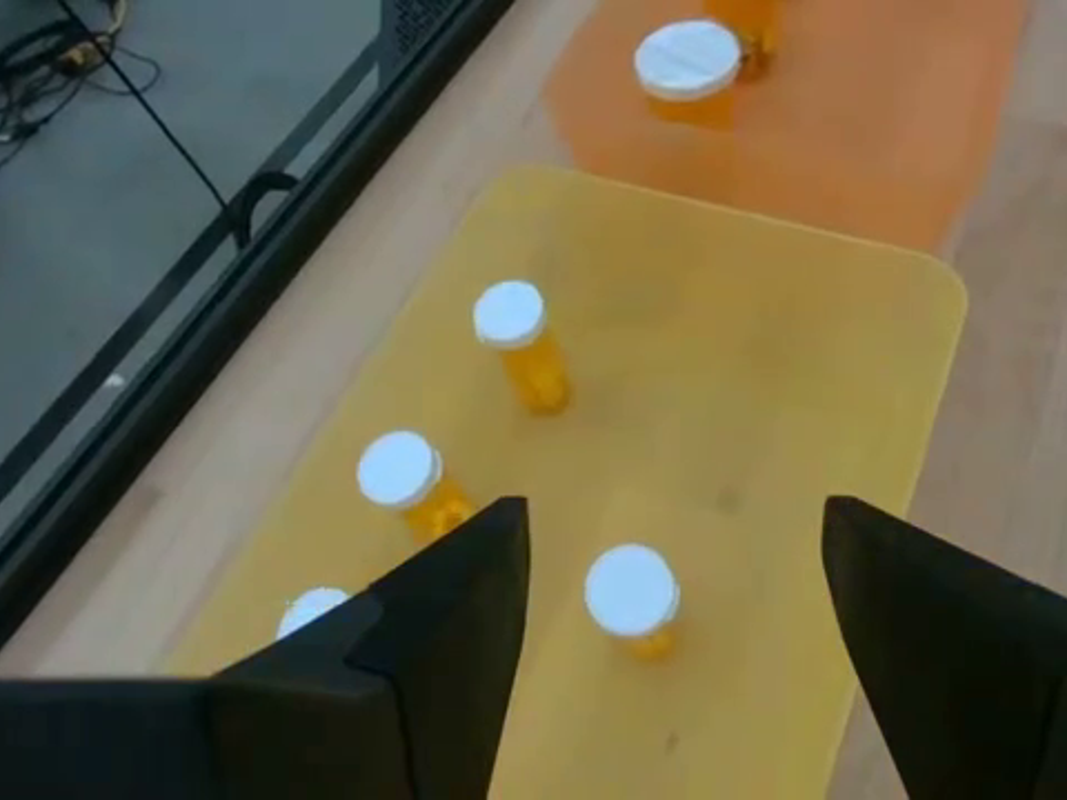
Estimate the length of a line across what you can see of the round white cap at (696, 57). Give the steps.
Actual size ≈ 4.5 cm
Opposite edges: (638, 77), (737, 44)
Size in pixels = √((737 − 638)² + (77 − 44)²) = 104 px
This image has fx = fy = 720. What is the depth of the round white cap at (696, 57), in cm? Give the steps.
Distance = focal length × actual size ÷ size in pixels = 720 × 4.5 ÷ 104 = 31.2 cm
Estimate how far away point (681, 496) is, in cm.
28.4
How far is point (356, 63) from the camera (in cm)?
184.2
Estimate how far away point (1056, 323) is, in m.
0.30
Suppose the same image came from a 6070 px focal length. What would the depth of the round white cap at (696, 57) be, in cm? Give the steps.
Distance = focal length × actual size ÷ size in pixels = 6070 × 4.5 ÷ 104 = 262.6 cm
